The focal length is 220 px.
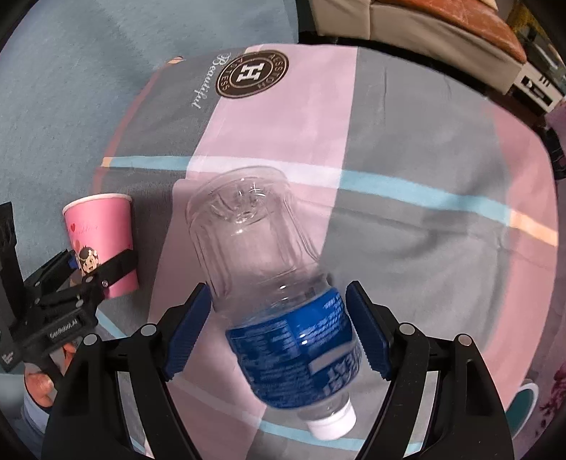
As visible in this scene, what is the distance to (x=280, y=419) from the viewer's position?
0.124 m

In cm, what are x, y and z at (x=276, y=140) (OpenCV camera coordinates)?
(-0.5, -7.1, 16.5)

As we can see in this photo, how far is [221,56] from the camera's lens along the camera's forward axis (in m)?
0.207

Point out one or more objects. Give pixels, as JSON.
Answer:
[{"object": "white low table", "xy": [536, 87]}, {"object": "clear plastic bottle", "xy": [275, 285]}]

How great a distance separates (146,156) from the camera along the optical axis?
0.663 ft

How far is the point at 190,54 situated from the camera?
11.76 inches

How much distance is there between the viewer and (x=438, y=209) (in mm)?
125

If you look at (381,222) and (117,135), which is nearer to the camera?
(381,222)

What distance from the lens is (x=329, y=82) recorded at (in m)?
0.163

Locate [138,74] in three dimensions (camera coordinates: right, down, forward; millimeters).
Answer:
(-246, -266, 244)

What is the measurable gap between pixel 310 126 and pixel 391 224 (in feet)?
0.315

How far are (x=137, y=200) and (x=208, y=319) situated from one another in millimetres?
143

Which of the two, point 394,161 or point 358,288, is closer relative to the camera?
point 358,288

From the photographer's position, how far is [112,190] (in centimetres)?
21.0

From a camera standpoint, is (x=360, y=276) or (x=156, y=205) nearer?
(x=360, y=276)

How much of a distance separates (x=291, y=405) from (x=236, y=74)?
11.29 inches

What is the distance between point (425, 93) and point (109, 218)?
0.960ft

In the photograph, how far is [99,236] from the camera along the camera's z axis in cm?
13.2
